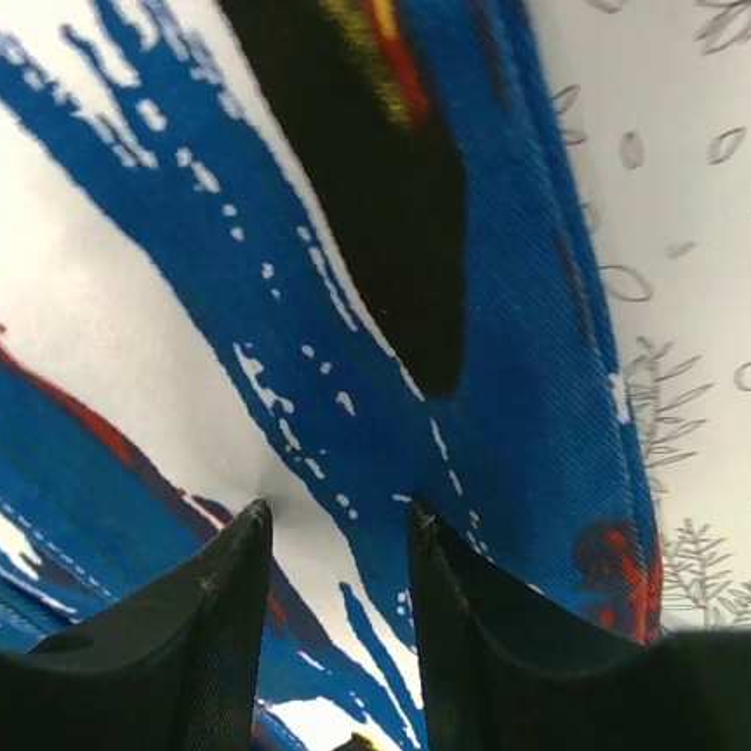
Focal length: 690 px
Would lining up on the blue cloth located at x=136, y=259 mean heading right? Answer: no
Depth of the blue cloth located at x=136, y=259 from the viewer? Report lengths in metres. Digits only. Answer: 0.117
